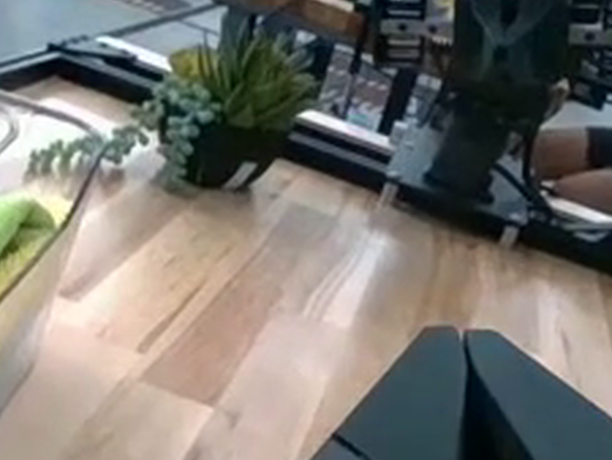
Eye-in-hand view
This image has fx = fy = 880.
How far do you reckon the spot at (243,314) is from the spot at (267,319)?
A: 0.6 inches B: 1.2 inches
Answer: A
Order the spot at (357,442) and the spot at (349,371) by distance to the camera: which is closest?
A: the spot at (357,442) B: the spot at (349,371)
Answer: A
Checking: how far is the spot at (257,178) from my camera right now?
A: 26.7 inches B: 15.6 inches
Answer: A
